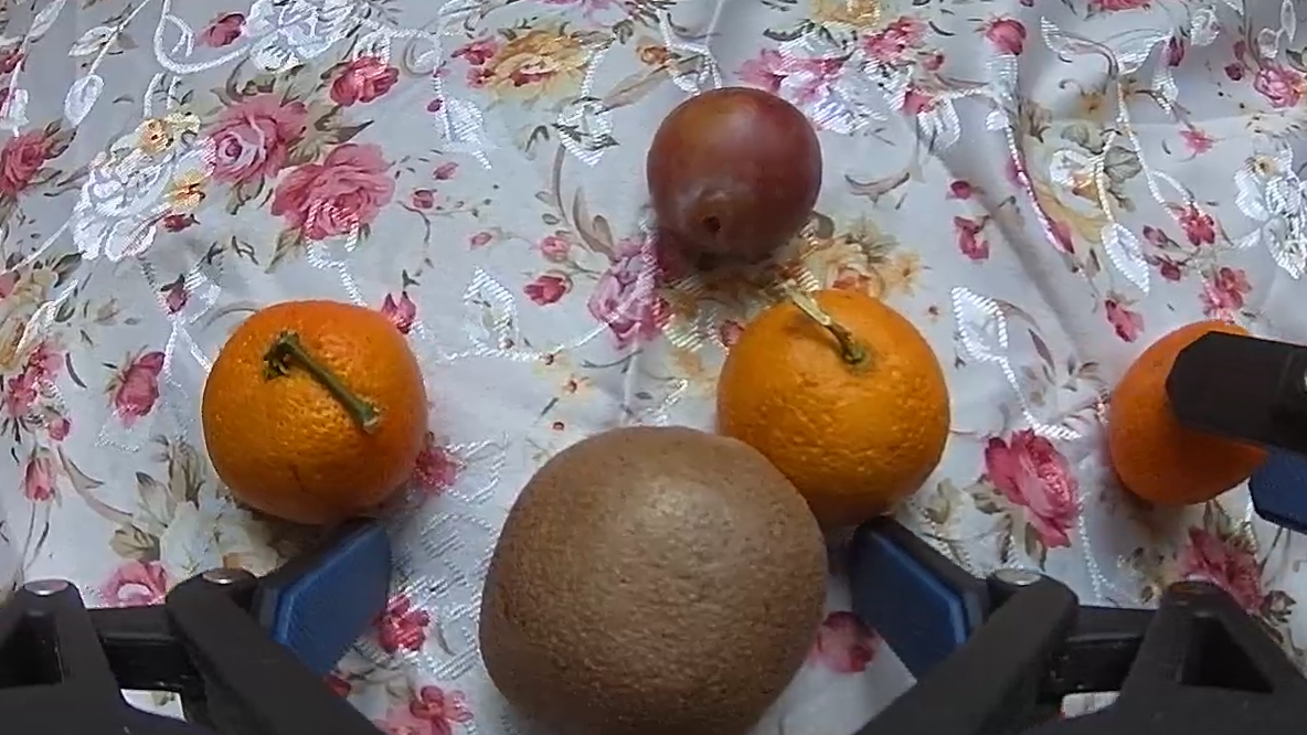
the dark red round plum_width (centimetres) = 3.4
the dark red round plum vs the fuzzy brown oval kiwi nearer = fuzzy brown oval kiwi
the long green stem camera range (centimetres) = 12.9
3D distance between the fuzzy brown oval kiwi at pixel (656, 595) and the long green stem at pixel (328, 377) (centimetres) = 6.5
